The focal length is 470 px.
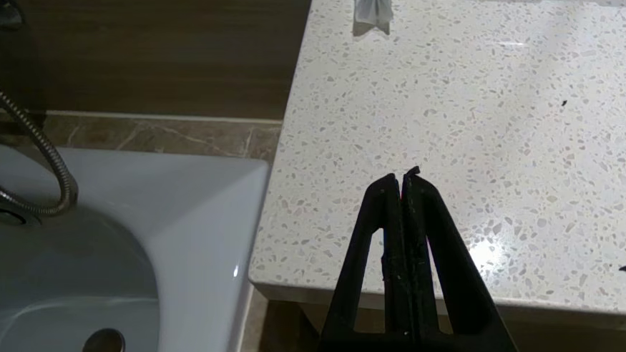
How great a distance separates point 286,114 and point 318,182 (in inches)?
2.43

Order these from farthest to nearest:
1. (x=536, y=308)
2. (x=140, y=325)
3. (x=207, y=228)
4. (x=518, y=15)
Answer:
1. (x=140, y=325)
2. (x=207, y=228)
3. (x=518, y=15)
4. (x=536, y=308)

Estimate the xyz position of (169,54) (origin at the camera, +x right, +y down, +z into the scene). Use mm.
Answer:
(-169, -145, 584)

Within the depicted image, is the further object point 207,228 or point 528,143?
point 207,228

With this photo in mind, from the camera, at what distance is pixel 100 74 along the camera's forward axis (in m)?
0.643

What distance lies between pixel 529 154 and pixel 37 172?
23.98 inches

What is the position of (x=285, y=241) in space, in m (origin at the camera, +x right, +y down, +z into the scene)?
(-0.016, 0.040, 0.282)

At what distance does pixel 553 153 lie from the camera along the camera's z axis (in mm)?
285

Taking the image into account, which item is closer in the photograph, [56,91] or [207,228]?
[207,228]

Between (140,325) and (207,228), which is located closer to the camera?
(207,228)

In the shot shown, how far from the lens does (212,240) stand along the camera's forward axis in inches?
21.57

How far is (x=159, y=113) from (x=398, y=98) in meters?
0.465

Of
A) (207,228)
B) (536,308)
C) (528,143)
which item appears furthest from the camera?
(207,228)

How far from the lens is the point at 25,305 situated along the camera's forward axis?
3.167 ft

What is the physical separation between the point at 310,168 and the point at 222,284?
0.266 m

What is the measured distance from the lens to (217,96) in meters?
0.641

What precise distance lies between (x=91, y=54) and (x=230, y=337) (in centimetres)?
38.8

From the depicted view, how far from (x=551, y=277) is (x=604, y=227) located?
48 millimetres

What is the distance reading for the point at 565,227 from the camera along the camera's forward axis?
0.844 ft

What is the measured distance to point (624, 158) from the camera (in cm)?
27.5

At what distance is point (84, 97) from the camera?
69.4 centimetres

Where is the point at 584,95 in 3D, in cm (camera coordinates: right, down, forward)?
(18.7, -5.6, 30.4)

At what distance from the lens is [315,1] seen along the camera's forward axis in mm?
392
